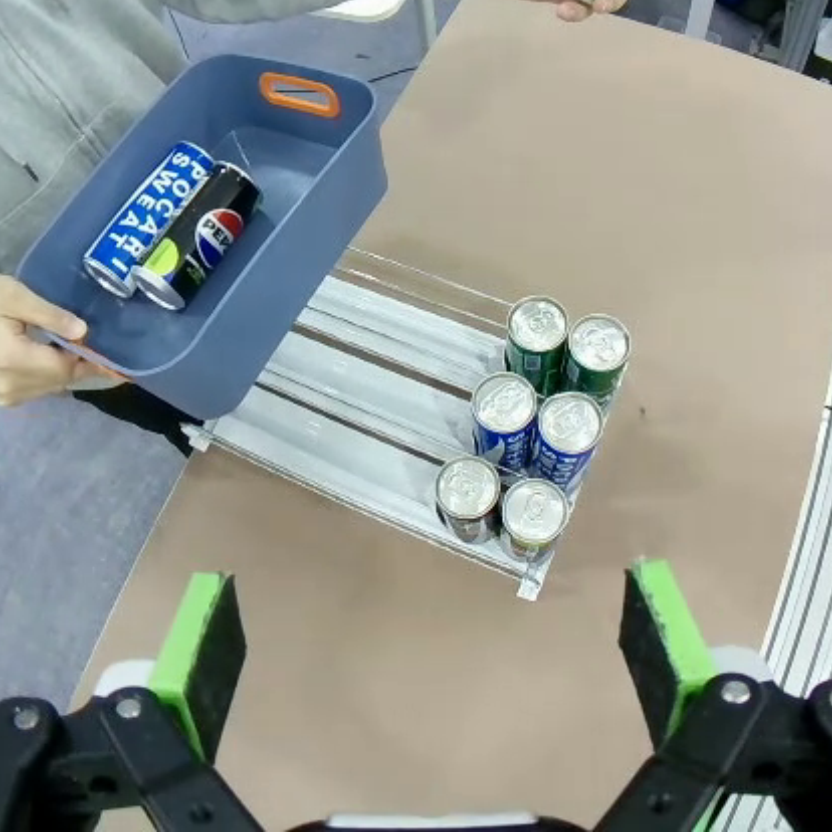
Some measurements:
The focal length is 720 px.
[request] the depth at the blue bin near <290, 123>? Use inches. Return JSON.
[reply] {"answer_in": 23.5}
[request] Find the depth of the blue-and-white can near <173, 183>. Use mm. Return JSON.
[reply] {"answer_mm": 543}
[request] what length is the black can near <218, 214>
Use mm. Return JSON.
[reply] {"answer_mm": 118}
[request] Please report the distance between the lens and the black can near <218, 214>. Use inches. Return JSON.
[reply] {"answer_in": 20.8}
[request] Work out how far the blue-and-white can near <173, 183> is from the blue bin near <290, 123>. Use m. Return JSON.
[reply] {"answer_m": 0.119}
